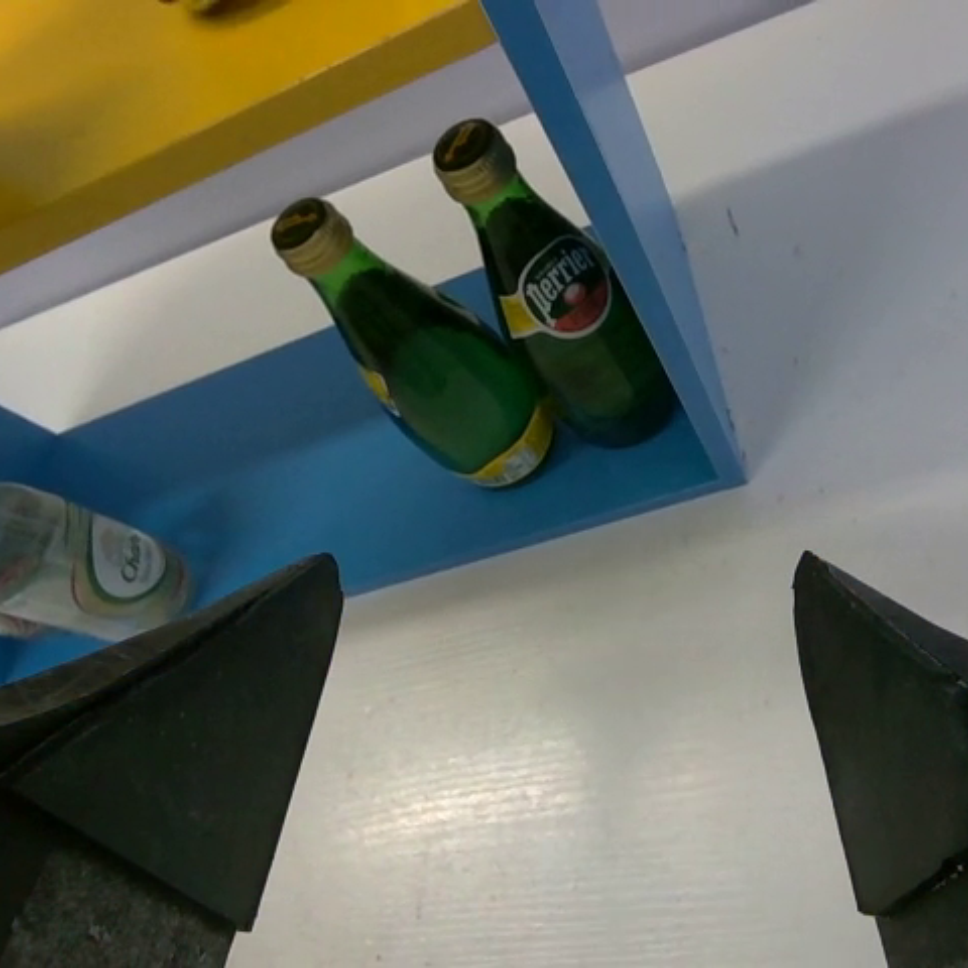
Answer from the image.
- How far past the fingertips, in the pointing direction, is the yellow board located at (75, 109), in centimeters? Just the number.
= 14.0
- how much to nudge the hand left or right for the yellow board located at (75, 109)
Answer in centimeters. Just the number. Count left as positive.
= +14.2
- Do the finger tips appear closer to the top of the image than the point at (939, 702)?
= yes
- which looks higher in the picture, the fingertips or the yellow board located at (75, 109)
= the yellow board located at (75, 109)
